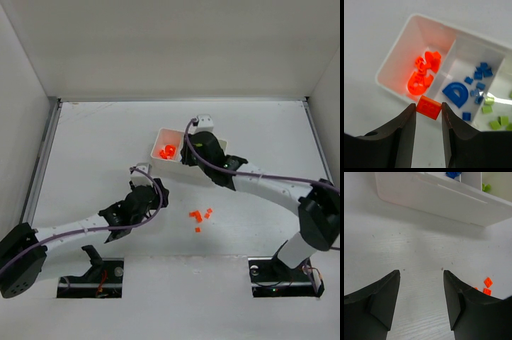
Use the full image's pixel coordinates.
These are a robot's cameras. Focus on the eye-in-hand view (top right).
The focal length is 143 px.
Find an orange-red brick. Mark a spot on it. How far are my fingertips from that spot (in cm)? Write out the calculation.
Where the fingertips would meet: pixel (429, 105), depth ≈ 14.9 cm
Orange-red brick: pixel (429, 106), depth ≈ 13.7 cm
Forward = object depth − fingertip depth = 13.7 − 14.9 = -1.2 cm
Right of the fingertips ≈ 0.0 cm
Down from the fingertips ≈ -0.1 cm
Total distance = √(forward² + right² + down²) = √((-1.2)² + 0.0² + (-0.1)²) = 1.2 cm
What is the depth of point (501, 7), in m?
0.31
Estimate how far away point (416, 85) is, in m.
0.31
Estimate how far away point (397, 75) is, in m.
0.28
